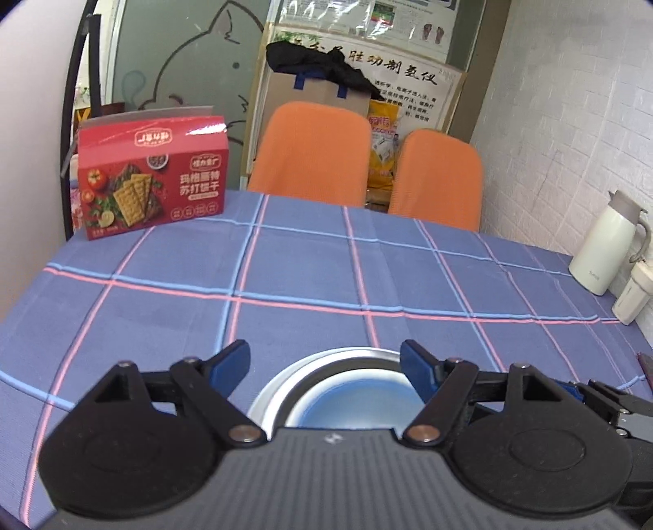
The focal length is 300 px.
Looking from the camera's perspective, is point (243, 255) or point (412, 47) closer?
point (243, 255)

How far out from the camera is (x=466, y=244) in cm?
56.9

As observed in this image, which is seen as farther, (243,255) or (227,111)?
(227,111)

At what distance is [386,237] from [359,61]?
1084mm

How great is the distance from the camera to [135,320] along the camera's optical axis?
10.03 inches

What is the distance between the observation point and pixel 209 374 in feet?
0.315

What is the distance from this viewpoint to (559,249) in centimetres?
79.7

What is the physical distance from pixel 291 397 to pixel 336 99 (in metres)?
1.181

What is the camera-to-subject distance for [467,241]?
58.0 cm

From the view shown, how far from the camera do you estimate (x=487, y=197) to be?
1211 mm

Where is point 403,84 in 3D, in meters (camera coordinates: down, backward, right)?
(-0.870, -1.202, 0.313)

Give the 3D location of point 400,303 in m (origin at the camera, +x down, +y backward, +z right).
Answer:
(0.041, -0.376, 0.081)

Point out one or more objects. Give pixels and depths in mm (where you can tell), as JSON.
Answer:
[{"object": "red cracker box", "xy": [153, 175], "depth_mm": 347}, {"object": "steel bowl", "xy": [282, 381]}, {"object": "white jug", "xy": [604, 245]}]

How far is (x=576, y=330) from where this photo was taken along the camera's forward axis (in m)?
0.412

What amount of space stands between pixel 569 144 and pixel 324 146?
83.9 centimetres

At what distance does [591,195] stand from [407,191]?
0.632 meters

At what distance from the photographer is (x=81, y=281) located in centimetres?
26.7

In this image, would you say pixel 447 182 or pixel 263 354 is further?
pixel 447 182
